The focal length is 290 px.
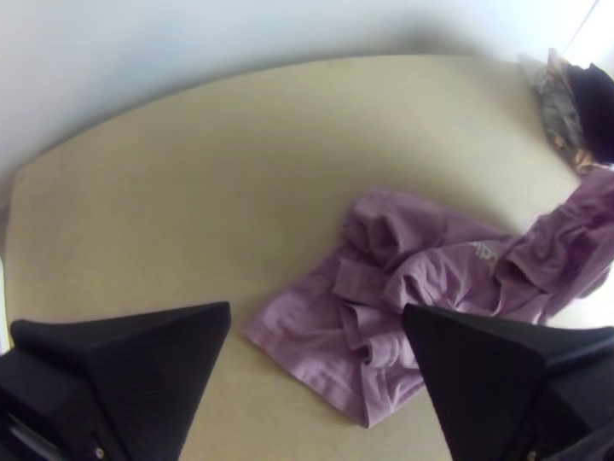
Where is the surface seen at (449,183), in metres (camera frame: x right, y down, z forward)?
(0.177, -0.059, 0.333)

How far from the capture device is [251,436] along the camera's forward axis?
0.740 feet

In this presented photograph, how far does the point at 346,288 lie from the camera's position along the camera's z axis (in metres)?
0.273

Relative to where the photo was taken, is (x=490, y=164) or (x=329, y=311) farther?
(x=490, y=164)

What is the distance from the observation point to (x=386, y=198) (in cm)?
30.1

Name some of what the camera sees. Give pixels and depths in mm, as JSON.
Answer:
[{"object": "crumpled shirt", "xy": [388, 316], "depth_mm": 251}]

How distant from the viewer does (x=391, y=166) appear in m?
0.337

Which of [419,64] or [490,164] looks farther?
[419,64]

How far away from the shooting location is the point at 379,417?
232 mm

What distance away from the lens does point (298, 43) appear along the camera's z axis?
48.4 centimetres

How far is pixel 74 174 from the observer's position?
1.061 feet

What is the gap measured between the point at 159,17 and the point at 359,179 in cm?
41.1

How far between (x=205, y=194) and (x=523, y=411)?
1.075 feet

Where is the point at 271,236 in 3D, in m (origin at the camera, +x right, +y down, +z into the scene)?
(-0.036, 0.006, 0.300)

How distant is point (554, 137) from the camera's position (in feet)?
1.220

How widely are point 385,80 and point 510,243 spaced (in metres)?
0.294

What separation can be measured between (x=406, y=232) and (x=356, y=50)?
46.8 centimetres

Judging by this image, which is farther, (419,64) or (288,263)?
(419,64)
